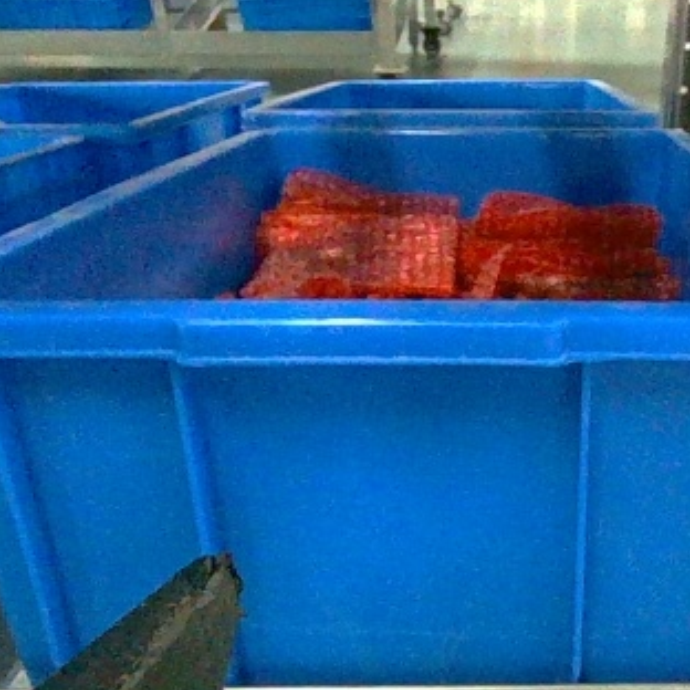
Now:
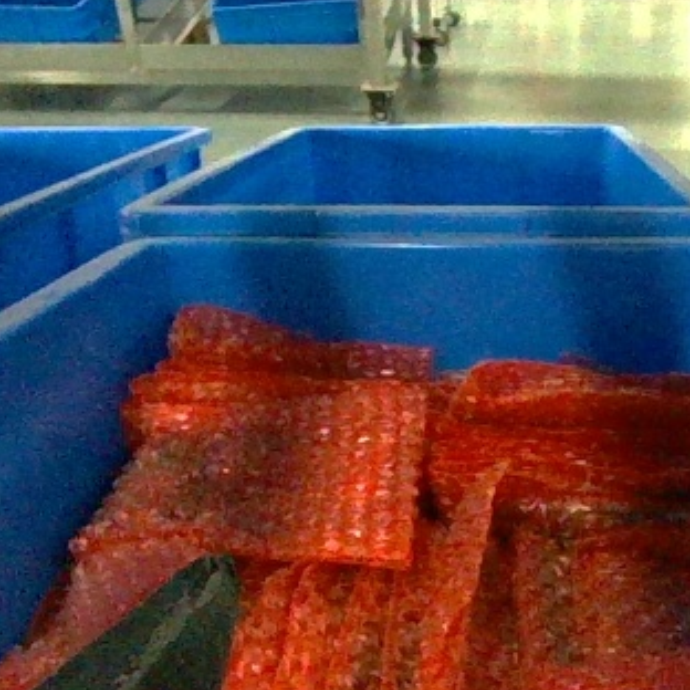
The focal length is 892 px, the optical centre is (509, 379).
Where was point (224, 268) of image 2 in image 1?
[316, 148]
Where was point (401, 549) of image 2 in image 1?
[447, 284]
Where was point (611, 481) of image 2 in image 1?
[575, 263]
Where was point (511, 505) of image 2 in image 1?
[513, 277]
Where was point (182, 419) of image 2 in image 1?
[296, 235]
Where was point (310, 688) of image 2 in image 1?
hidden
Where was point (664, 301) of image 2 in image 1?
[617, 171]
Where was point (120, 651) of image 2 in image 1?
on the gripper
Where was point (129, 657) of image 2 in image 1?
on the gripper
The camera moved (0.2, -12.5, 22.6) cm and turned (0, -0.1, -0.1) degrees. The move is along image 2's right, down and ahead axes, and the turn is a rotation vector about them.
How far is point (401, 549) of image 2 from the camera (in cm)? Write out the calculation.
In image 1: (447, 284)
Lens distortion: small
Without the rotation = (447, 284) rotated by (0, 0.1, 0.1) degrees = (449, 284)
Parallax in y = 284 - 549 = -265 px
Pixels from centre = 284 - 379 = -95 px
Depth = (focal length * move down - pixels from centre * move ahead) / parallax = (892 * (-12.5) - (-95) * 22.6) / (-265) = (-11150 - (-2147)) / (-265) = -9003 / (-265) = 34.0 cm
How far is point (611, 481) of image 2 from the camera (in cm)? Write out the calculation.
In image 1: (575, 263)
Lens distortion: small
Without the rotation = (575, 263) rotated by (0, 0.1, 0.1) degrees = (577, 263)
Parallax in y = 263 - 481 = -218 px
Pixels from centre = 263 - 379 = -116 px
Depth = (focal length * move down - pixels from centre * move ahead) / parallax = (892 * (-12.5) - (-116) * 22.6) / (-218) = (-11150 - (-2621.6)) / (-218) = -8528.4 / (-218) = 39.1 cm
